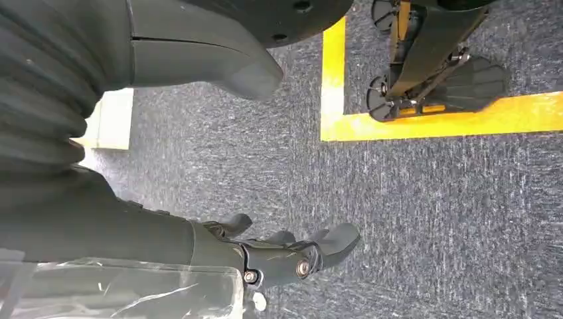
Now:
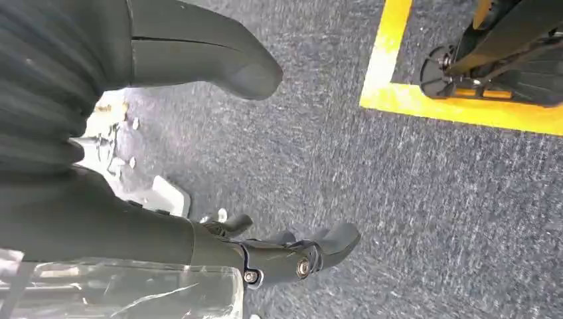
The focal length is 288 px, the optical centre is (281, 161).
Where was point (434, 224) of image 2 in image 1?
[414, 236]
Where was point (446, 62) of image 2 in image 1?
[384, 89]
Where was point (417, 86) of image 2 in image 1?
[366, 114]
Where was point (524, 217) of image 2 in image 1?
[487, 212]
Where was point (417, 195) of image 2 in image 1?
[391, 212]
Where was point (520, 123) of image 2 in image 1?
[459, 129]
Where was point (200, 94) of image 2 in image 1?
[171, 157]
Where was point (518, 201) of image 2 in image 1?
[478, 197]
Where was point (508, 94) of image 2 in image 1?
[442, 107]
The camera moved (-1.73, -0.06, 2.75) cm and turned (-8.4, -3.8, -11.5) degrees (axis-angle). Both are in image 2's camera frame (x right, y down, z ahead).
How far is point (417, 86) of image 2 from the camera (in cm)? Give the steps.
Same point in image 1: (366, 114)
Lens distortion: small
Without the rotation = (366, 114) rotated by (8.4, 3.8, 11.5) degrees = (403, 89)
Parallax in x = 403 - 417 = -14 px
Pixels from centre = 403 - 281 = 122 px
Depth = (focal length * move right - pixels from centre * move ahead) / parallax = (288 * (-1.73) - 122 * 2.75) / (-14) = (-498.24 - 335.5) / (-14) = -833.74 / (-14) = 59.6 cm
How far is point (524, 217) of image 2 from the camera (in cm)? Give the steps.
Same point in image 1: (487, 212)
Lens distortion: small
Without the rotation = (487, 212) rotated by (8.4, 3.8, 11.5) degrees = (501, 214)
Parallax in x = 501 - 524 = -23 px
Pixels from centre = 501 - 281 = 220 px
Depth = (focal length * move right - pixels from centre * move ahead) / parallax = (288 * (-1.73) - 220 * 2.75) / (-23) = (-498.24 - 605) / (-23) = -1103.24 / (-23) = 48.0 cm
